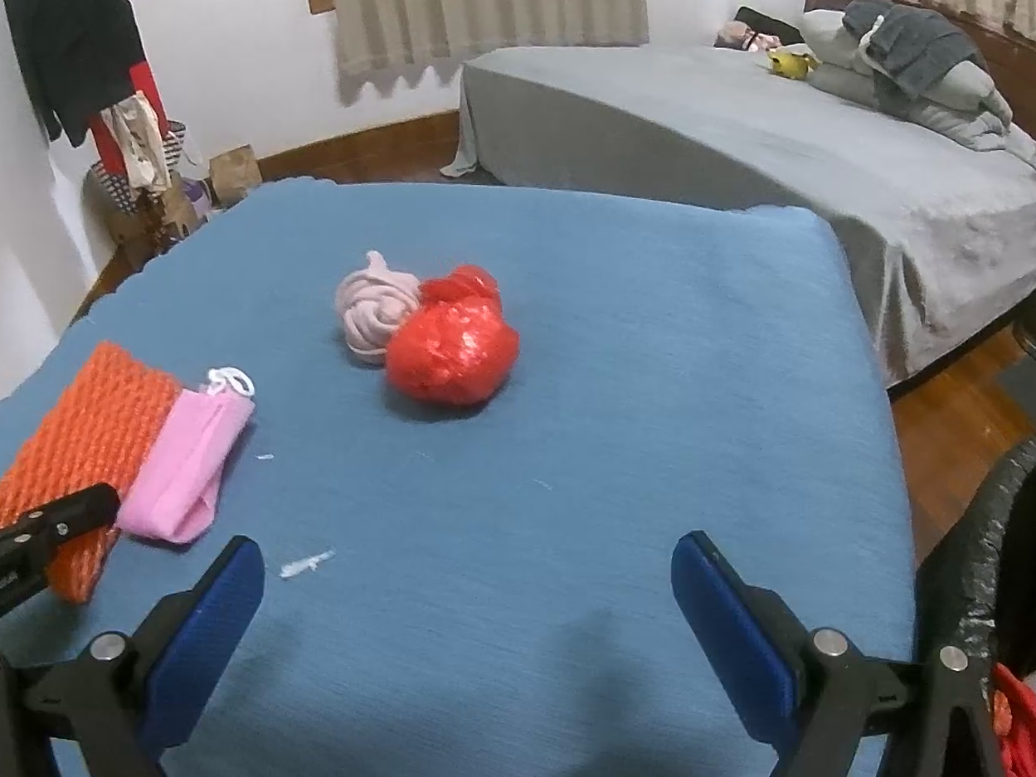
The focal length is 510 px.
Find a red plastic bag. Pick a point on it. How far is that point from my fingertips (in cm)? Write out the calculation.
Where the fingertips would meet: pixel (473, 531), depth ≈ 12.9 cm
Red plastic bag: pixel (455, 348), depth ≈ 20.4 cm
Ahead = object depth − fingertip depth = 20.4 − 12.9 = 7.5 cm
Right of the fingertips ≈ -0.6 cm
Down from the fingertips ≈ -5.4 cm
Distance = √(ahead² + right² + down²) = √(7.5² + (-0.6)² + (-5.4)²) = 9.3 cm
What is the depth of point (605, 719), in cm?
12.1
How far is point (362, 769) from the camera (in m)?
0.117
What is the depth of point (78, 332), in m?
0.351
